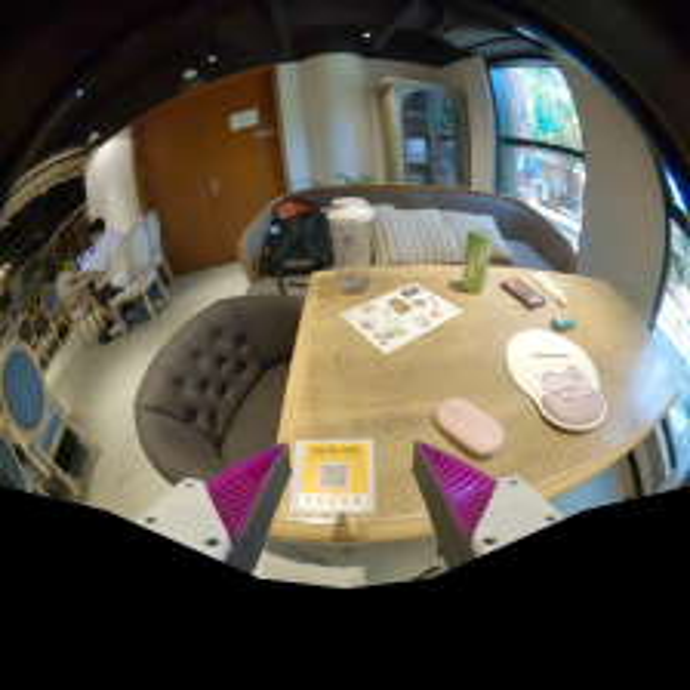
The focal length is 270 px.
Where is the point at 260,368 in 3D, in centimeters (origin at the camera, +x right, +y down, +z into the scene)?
(-26.8, 7.4, 81.7)

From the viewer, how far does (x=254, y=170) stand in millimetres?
2462

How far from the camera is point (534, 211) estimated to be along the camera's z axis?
1267 millimetres

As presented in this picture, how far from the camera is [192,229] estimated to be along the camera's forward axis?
2707 mm

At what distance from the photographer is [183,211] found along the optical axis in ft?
8.31

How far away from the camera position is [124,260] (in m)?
1.70

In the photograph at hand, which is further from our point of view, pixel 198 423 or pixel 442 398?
pixel 198 423

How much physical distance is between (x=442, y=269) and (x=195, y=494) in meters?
0.74

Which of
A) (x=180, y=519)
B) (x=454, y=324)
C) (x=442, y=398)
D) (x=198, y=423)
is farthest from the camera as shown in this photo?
(x=198, y=423)

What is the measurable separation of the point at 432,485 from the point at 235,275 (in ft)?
9.76

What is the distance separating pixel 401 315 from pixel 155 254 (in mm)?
3069

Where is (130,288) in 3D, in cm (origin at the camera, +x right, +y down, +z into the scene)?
(-194.7, -51.1, 181.0)

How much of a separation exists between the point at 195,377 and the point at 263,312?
284 millimetres

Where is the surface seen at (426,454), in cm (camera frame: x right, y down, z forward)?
(4.3, 5.9, 13.2)

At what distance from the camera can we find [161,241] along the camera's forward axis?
2676 millimetres

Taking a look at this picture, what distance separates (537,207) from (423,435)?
2399 millimetres

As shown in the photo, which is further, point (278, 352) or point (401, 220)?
point (401, 220)

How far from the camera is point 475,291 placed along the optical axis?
58.5 cm

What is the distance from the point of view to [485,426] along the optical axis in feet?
1.01

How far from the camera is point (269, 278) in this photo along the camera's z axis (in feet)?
4.18

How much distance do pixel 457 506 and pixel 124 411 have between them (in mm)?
1966

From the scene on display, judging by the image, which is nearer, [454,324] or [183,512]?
[183,512]

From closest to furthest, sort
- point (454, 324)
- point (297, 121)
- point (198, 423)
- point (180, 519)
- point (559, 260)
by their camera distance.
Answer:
1. point (180, 519)
2. point (454, 324)
3. point (198, 423)
4. point (559, 260)
5. point (297, 121)
